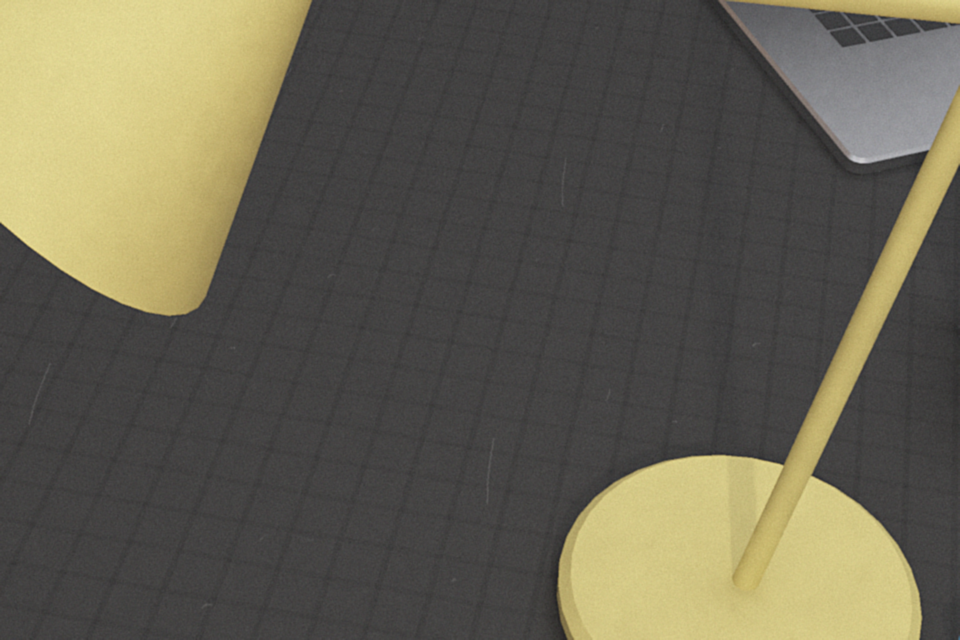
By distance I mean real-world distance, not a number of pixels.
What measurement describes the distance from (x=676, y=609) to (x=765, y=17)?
0.472 m

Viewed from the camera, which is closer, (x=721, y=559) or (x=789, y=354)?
(x=721, y=559)

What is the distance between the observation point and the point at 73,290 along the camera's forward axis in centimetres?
96.3

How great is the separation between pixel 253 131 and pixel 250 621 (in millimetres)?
345

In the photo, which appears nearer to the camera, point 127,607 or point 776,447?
point 127,607

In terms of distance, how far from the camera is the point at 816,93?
3.593 feet

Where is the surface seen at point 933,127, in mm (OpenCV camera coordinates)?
(259, -110, 1076)

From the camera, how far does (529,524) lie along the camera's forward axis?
861mm

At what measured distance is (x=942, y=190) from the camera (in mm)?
683

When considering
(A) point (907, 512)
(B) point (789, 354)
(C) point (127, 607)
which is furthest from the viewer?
(B) point (789, 354)

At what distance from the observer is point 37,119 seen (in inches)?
19.12

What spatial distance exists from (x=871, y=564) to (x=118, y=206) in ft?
1.472

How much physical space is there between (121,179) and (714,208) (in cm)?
58.3

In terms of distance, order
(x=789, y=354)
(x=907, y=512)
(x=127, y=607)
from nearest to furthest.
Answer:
(x=127, y=607) < (x=907, y=512) < (x=789, y=354)

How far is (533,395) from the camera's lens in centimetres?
92.2

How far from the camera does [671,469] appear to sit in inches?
34.07

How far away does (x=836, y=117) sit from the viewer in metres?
1.079

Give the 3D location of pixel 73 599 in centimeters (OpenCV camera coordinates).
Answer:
(-17.7, 12.2, 81.9)

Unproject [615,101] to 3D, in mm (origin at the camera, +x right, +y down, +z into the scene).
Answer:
(79, -128, 1101)

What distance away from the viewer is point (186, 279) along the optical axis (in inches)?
20.72

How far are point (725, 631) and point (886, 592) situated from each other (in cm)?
7.6
